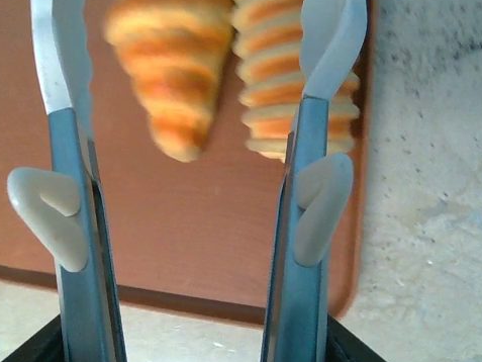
The TCP must translate sideways to align with the ridged loaf, by 42 millimeters right.
The gripper-frame move from the fingertips to the croissant is 14 millimeters left, 40 millimeters up and 171 millimeters forward.
In the wrist view, the vertical jog that puts the tool tip in line with the ridged loaf is 37 millimeters up.
